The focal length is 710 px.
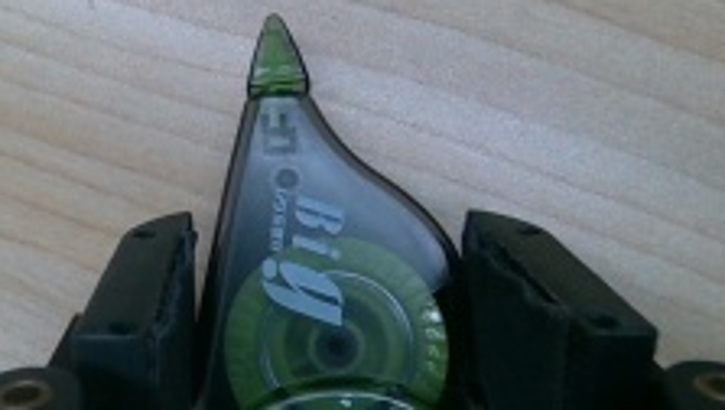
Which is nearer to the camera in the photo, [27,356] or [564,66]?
[27,356]

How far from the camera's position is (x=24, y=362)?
0.338ft

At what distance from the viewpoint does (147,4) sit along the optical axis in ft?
0.394

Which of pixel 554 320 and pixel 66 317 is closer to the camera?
pixel 554 320

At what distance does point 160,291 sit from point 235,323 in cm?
1.3

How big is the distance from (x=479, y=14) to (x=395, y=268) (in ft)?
0.194

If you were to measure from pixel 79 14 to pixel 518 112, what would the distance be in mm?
77

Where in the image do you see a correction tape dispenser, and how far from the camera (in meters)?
[320, 366], 0.083 meters

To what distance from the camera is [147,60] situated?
0.386 ft

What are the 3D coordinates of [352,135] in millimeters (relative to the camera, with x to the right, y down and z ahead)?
(-2, -12, 119)

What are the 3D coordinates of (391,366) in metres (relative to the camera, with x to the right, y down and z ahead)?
(0.003, 0.019, 0.084)

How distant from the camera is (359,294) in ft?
0.282

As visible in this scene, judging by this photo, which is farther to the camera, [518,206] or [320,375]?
[518,206]

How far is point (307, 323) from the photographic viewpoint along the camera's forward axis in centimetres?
8.4

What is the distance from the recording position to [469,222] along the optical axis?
9.5cm

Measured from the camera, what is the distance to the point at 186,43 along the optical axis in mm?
119

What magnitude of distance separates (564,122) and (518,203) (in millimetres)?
17

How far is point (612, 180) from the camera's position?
123mm
